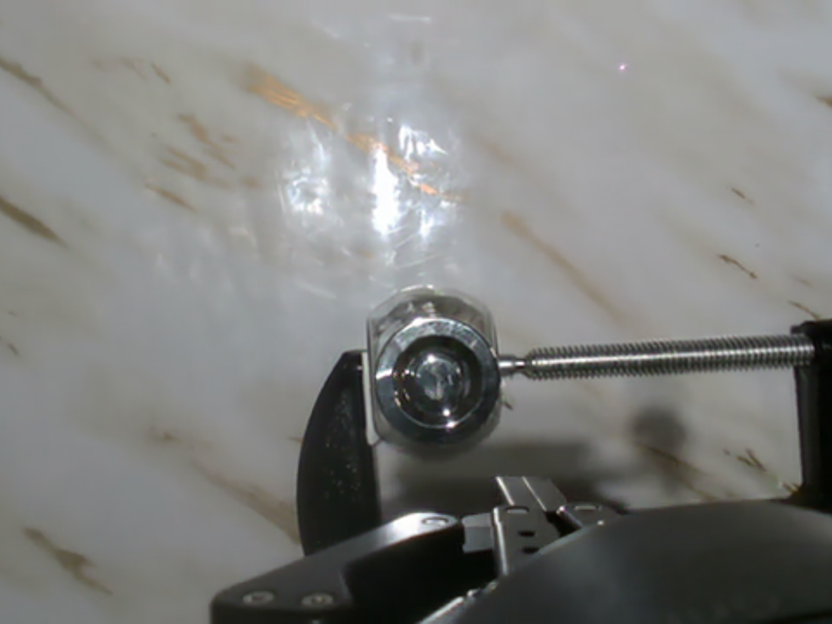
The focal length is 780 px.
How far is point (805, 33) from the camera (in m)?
0.404
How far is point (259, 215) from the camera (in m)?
0.408
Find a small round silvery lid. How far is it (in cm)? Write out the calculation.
Location: (437, 375)
Edge pixels: (437, 318), (437, 446)
Size in pixels = 446 − 318 = 128 px
True size ≈ 5.5 cm
Distance = focal length × true size ÷ size in pixels = 780 × 5.5 ÷ 128 = 33.5 cm
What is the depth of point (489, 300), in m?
0.407
